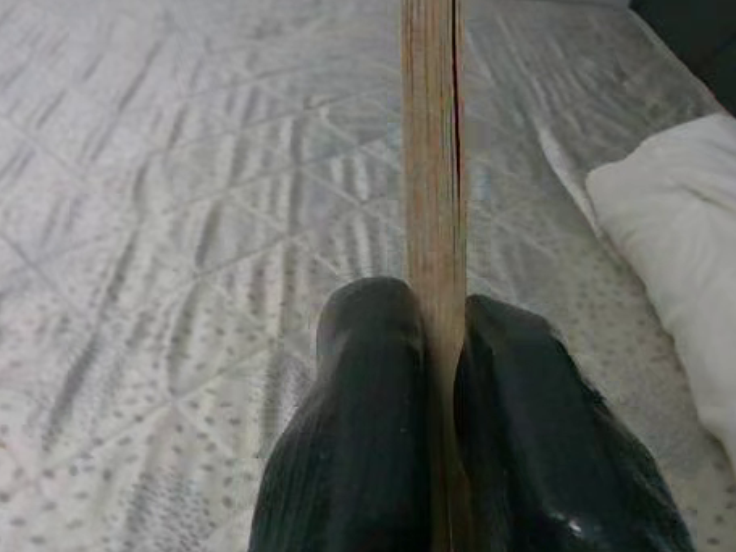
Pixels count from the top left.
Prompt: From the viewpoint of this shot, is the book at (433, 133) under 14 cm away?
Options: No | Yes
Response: Yes

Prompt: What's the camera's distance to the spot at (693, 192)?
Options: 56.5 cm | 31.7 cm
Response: 56.5 cm

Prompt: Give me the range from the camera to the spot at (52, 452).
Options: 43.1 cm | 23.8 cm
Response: 43.1 cm

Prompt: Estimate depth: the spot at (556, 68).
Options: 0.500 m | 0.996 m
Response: 0.996 m

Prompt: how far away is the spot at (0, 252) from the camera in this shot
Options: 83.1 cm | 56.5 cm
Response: 56.5 cm

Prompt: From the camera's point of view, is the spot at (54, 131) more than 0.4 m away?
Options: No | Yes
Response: Yes

